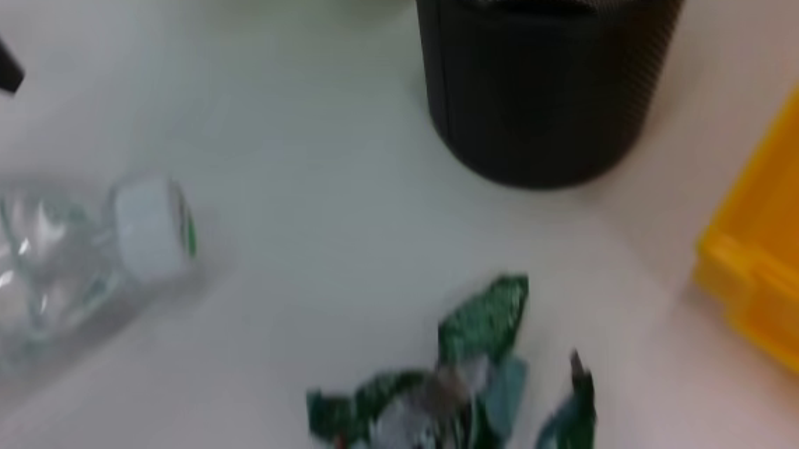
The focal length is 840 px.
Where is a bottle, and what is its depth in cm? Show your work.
Position in the image: (10, 266)
Endpoints: (14, 186), (57, 339)
Span in pixels = √((57 − 14)² + (339 − 186)²) = 159 px
True span ≈ 5.0 cm
Distance from the camera = focal length × true span / span in pixels = 840 × 5.0 / 159 = 26.4 cm
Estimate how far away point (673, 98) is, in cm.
30.9
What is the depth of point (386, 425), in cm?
23.7
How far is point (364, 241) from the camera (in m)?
0.295
